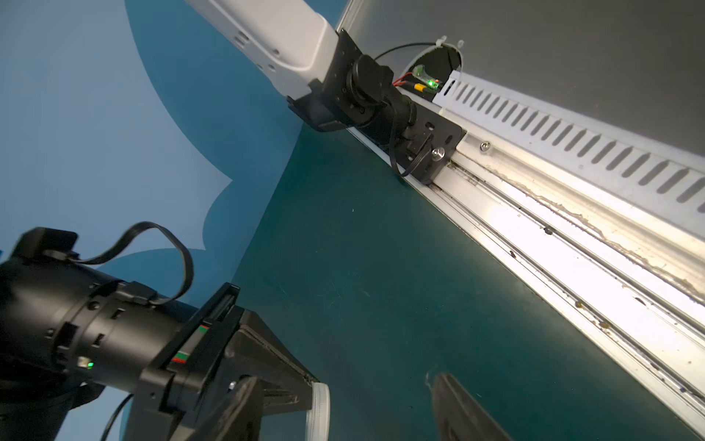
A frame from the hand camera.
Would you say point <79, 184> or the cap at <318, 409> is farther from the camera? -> point <79, 184>
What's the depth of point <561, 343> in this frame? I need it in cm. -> about 20.3 cm
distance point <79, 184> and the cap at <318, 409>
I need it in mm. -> about 562 mm
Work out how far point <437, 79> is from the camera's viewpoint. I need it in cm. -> about 32.4 cm
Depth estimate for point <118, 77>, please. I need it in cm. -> about 38.2 cm
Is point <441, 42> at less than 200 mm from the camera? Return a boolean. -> false
